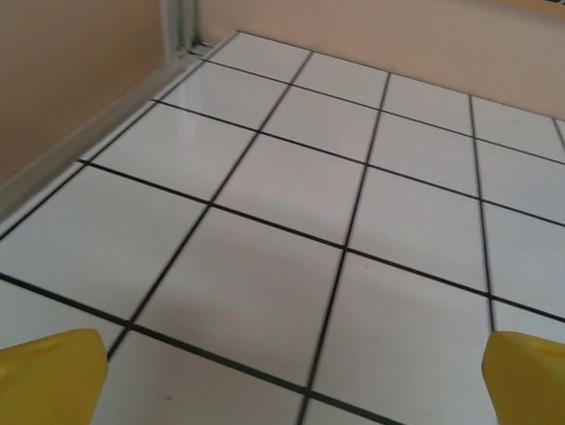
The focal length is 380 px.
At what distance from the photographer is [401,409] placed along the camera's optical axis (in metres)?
0.191

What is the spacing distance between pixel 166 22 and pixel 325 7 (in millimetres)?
195

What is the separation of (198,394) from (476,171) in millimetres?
301

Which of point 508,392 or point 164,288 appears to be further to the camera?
point 164,288

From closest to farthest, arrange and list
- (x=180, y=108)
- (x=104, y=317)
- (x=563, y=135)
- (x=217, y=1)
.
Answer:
(x=104, y=317), (x=180, y=108), (x=563, y=135), (x=217, y=1)

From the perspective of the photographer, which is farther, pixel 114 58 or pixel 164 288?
pixel 114 58

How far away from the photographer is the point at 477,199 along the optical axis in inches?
12.55

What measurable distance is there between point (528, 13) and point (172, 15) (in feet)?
1.313

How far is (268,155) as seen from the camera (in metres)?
0.320

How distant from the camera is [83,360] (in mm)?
87

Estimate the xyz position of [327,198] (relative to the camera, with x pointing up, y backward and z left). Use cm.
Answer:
(1.1, -29.3, -3.5)

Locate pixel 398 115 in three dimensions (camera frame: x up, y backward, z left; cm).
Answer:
(10.3, -39.8, -12.3)

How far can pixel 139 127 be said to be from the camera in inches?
12.75

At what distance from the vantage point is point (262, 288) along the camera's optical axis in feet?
0.754

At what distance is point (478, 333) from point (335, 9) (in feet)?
1.252

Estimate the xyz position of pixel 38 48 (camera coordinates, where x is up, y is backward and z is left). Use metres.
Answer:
(0.132, -0.307, 0.197)

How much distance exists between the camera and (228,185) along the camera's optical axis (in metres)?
0.289

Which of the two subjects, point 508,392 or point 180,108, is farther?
point 180,108

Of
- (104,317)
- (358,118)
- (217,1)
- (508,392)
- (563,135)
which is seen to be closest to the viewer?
(508,392)

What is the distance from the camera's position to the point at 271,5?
460 mm

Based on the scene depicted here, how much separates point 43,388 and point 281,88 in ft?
1.221

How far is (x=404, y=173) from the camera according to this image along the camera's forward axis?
32.8 centimetres

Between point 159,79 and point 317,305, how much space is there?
0.316 meters
